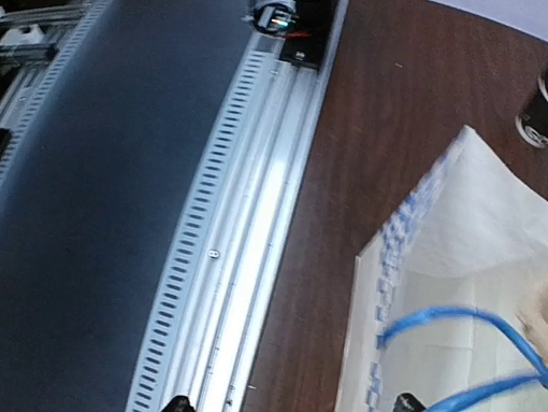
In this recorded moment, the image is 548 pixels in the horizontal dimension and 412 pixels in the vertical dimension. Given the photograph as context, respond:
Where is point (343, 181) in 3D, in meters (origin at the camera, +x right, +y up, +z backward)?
(0.085, 0.031, -0.444)

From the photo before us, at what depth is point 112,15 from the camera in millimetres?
592

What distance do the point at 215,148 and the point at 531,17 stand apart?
0.670m

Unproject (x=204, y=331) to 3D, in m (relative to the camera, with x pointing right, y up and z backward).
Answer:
(-0.078, -0.139, -0.385)

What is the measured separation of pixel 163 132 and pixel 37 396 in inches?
15.57

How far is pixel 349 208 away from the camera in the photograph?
43.1cm

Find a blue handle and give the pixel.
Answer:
(459, 406)

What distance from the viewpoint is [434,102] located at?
482 mm

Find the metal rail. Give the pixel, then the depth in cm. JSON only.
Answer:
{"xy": [249, 224], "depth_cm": 42.8}

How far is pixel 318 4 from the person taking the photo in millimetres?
477

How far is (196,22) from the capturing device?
0.563m

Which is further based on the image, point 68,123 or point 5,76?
point 5,76

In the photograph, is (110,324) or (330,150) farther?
(330,150)

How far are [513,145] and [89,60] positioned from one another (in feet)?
2.289

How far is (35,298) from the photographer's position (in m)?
0.405

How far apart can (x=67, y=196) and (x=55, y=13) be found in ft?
1.475

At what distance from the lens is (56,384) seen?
0.364 meters

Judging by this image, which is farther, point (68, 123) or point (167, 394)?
point (68, 123)

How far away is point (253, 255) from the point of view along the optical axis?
16.33 inches
